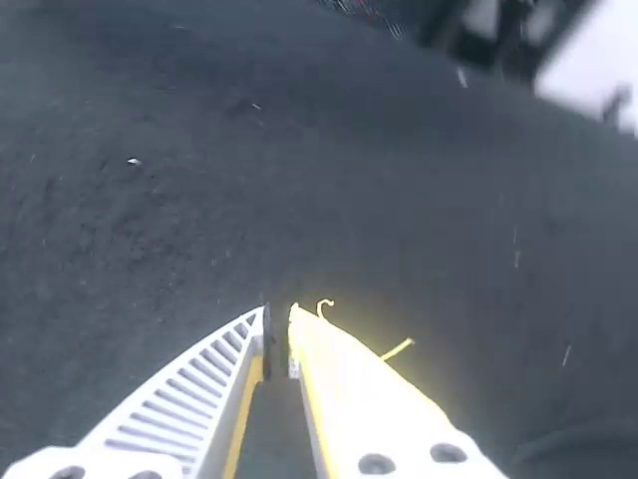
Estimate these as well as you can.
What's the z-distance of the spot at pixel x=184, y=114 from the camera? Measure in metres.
It's about 0.30 metres away.
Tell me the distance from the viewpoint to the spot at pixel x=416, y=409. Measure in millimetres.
Somewhere near 82 millimetres.
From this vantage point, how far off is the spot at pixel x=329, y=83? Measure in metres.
About 0.35 metres from the camera.
